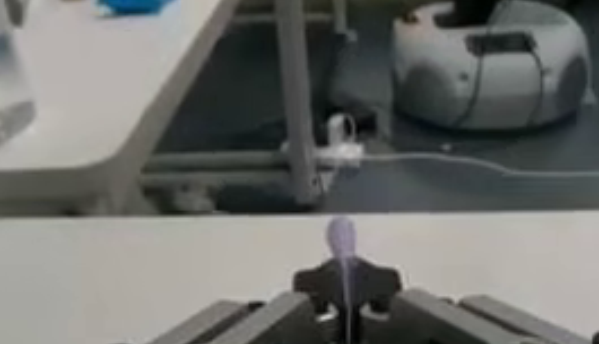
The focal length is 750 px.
| greater camera distance (pixel (249,123), pixel (469,82)) | Pixel (249,123). |
| estimated depth of pixel (389,19) | 3.13 m. |
| viewer distance to pixel (448,69) | 2.03 m. |
